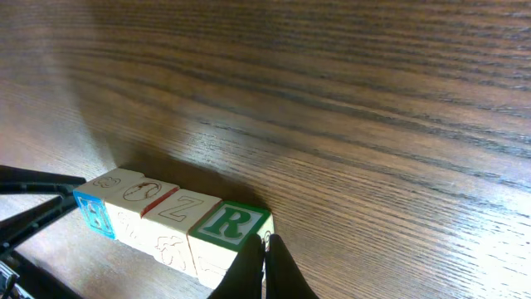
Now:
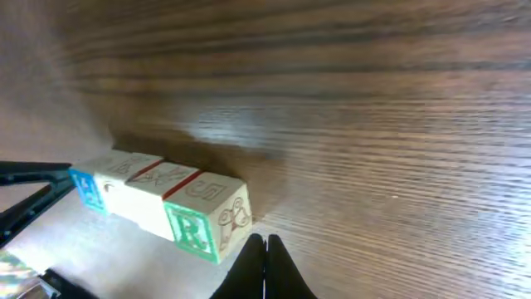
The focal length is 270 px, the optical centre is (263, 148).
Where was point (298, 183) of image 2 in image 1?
[388, 264]
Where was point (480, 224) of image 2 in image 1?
out of view
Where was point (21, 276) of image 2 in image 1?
out of view
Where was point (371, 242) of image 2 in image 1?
out of view
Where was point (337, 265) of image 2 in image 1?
out of view
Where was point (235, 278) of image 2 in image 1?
on the gripper
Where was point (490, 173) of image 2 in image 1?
out of view
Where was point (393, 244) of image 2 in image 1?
out of view
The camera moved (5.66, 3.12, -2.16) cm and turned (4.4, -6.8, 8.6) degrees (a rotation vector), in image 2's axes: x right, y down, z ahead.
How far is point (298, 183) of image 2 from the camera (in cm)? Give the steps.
In image 1: (388, 264)
Lens distortion: small
With the camera's turn undone = (388, 264) rotated by (-4.4, 6.8, -8.6) degrees = (455, 274)
Shift in x = 455 - 298 = 157 px
Pixels from centre = 455 - 263 = 192 px
Depth = (focal length * move right - pixels from centre * move ahead) / shift = (270 * 5.66 - 192 * (-2.16)) / 157 = (1528.2 - (-414.72)) / 157 = 1942.92 / 157 = 12.4 cm
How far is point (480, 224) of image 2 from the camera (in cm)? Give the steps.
In image 1: out of view, so can't triangulate
Estimated depth ~ 9.0 cm
